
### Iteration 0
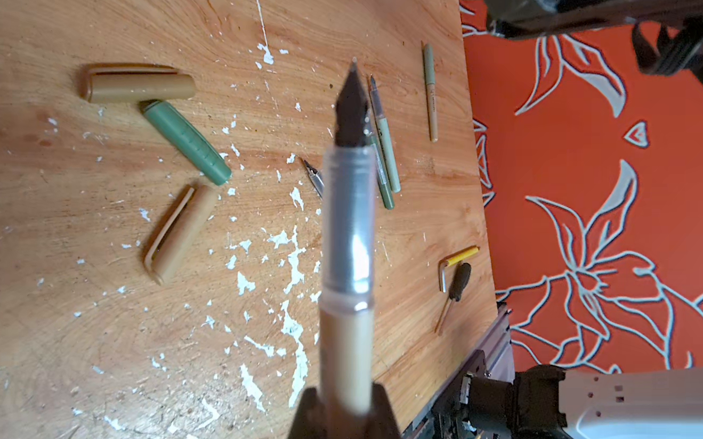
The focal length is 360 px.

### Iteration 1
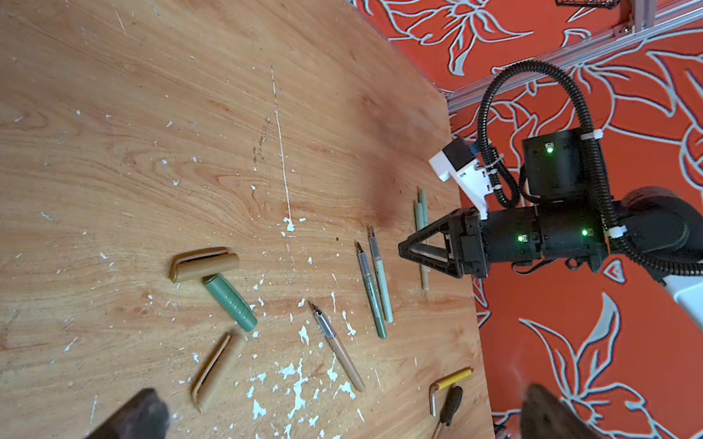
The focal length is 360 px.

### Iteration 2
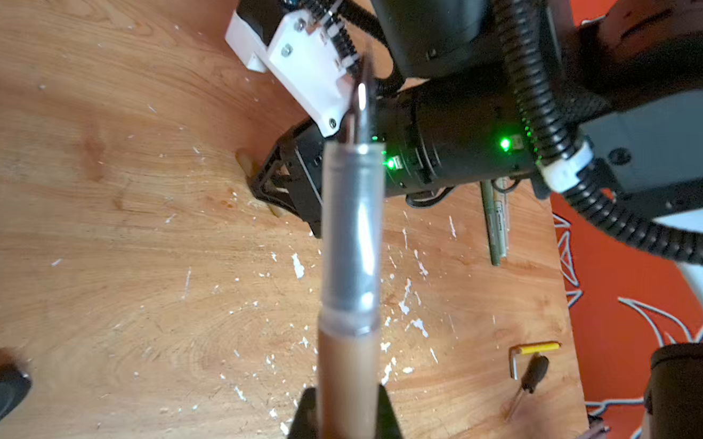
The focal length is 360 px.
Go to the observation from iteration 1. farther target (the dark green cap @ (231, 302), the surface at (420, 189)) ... surface at (420, 189)
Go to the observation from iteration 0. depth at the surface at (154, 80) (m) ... 0.19
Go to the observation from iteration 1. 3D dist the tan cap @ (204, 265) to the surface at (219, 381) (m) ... 0.08
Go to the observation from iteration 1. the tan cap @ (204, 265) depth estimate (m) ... 0.29
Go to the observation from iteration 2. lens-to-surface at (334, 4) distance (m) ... 0.19
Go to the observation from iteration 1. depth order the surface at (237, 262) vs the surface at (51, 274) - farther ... surface at (237, 262)
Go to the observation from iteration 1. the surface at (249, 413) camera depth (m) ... 0.31
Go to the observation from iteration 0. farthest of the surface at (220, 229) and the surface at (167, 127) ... surface at (220, 229)
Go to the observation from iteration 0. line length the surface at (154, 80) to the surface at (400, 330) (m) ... 0.33
